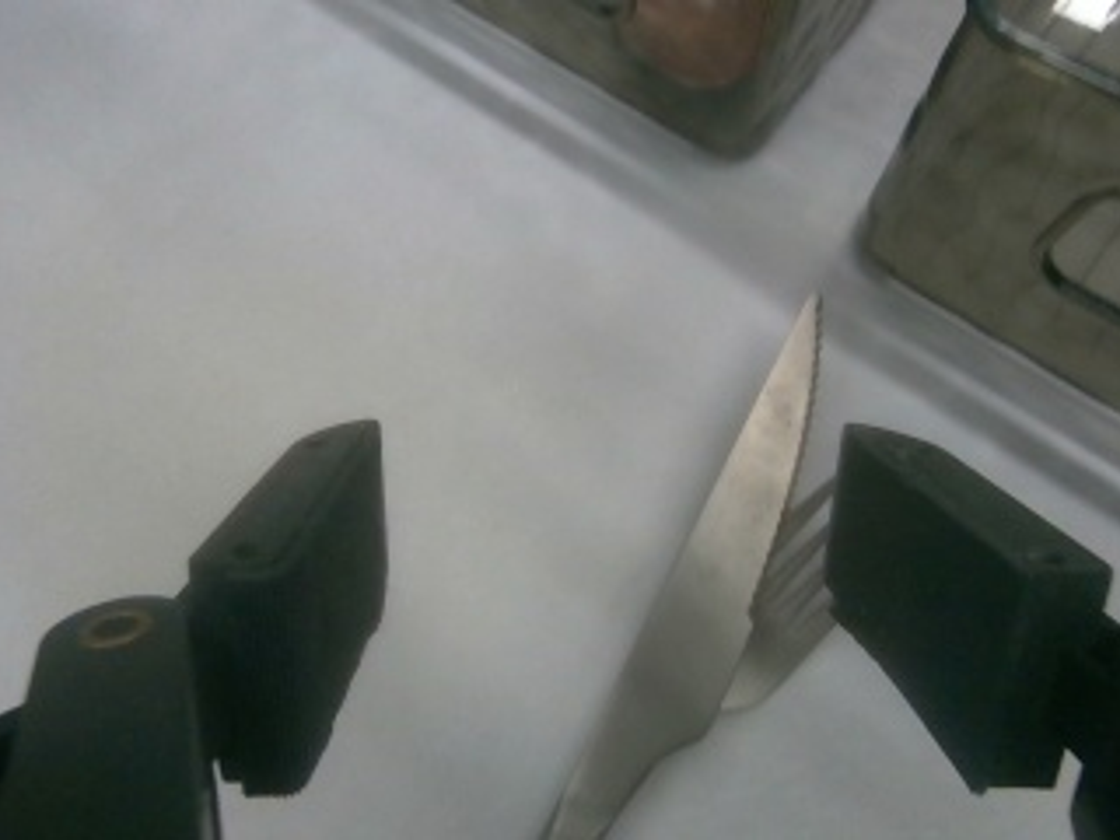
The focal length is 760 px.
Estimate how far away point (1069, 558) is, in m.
0.07
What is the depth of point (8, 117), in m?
0.23
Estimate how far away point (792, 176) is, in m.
0.20
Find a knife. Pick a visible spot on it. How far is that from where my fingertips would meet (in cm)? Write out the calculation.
Where the fingertips would meet: at (597, 479), depth ≈ 11.2 cm
Knife: at (677, 677), depth ≈ 16.8 cm
Ahead = object depth - fingertip depth = 16.8 - 11.2 = 5.6 cm
Right of the fingertips ≈ 2.2 cm
Down from the fingertips ≈ 4.8 cm
Straight-line distance = √(ahead² + right² + down²) = √(5.6² + 2.2² + 4.8²) = 7.7 cm
